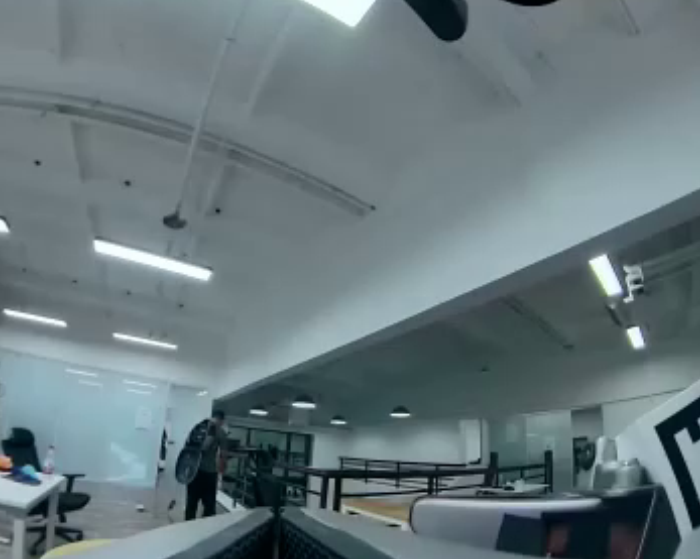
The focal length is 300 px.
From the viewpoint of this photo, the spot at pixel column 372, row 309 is 270.6 cm away.
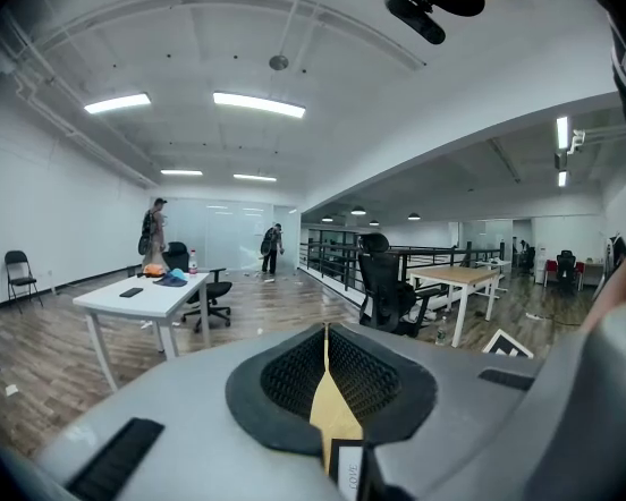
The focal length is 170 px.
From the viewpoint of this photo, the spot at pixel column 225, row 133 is 357.0 cm away.
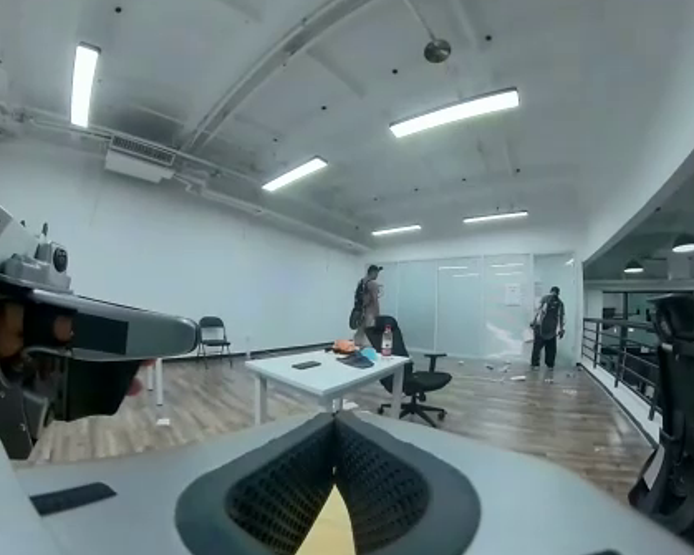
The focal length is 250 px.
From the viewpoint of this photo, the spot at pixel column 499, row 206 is 527.4 cm away.
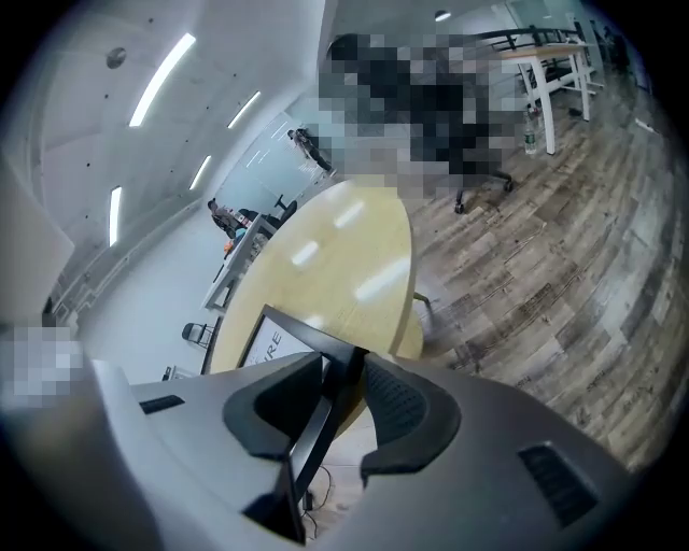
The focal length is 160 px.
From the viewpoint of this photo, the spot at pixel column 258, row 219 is 139.7 cm away.
